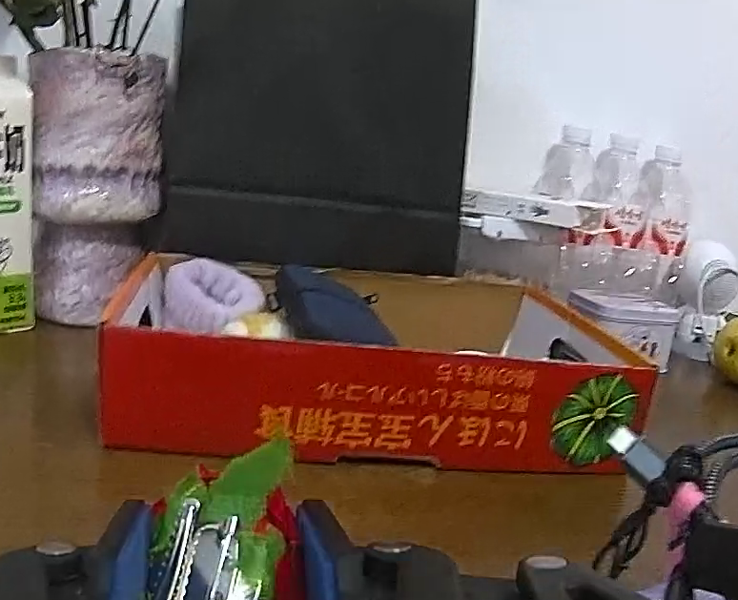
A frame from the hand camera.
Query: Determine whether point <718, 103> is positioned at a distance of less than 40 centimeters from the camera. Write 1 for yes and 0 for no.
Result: 0
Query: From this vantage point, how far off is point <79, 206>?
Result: 54.9 centimeters or so.
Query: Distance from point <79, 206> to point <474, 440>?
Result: Best guess: 36.7 centimeters.
